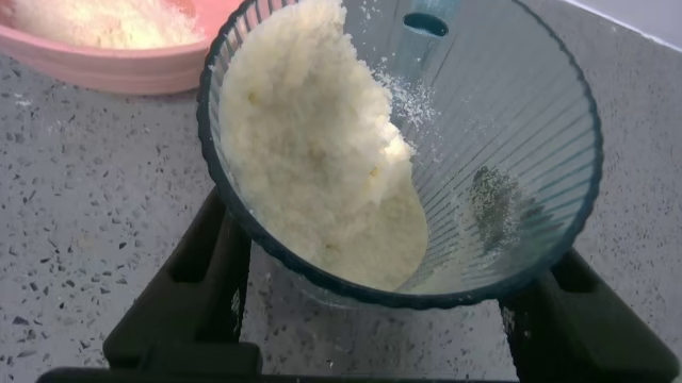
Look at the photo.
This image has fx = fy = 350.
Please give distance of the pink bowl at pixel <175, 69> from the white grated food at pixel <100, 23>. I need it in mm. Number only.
84
